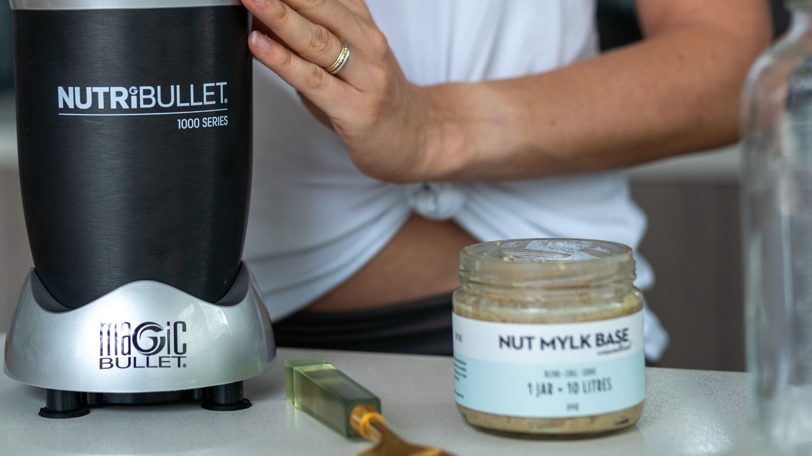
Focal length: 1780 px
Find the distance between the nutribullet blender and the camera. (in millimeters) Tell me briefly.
Approximately 879mm.
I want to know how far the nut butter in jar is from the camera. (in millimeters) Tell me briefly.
I'd estimate 820mm.
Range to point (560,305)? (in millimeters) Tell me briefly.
Around 827mm.
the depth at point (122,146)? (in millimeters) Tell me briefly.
Looks like 884mm.
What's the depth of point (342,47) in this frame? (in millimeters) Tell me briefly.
Estimated at 951mm.
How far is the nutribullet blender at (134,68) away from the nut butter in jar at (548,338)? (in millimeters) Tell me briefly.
Somewhere around 240mm.
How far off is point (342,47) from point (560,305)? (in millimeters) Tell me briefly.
It's about 198mm.
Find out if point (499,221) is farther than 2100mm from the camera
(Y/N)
N.
